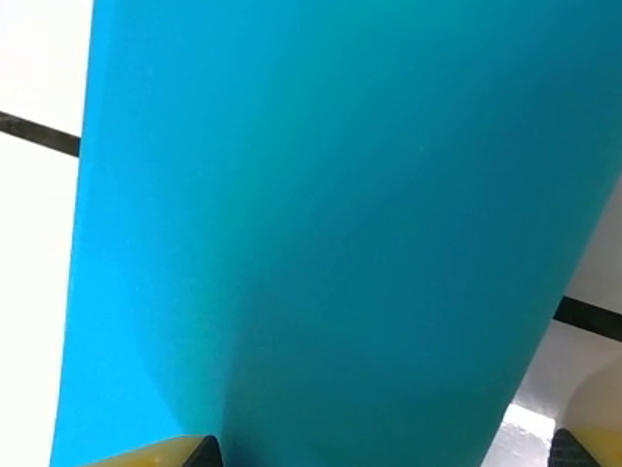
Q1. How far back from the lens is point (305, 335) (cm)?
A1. Around 10.1 centimetres.

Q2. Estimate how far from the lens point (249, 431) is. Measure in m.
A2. Around 0.109 metres.

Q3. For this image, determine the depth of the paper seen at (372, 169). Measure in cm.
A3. Around 8.8 centimetres.

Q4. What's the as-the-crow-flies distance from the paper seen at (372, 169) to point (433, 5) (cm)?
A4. Around 2.4 centimetres.

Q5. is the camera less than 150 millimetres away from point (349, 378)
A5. Yes.

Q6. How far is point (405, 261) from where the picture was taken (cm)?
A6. Around 9.0 centimetres.

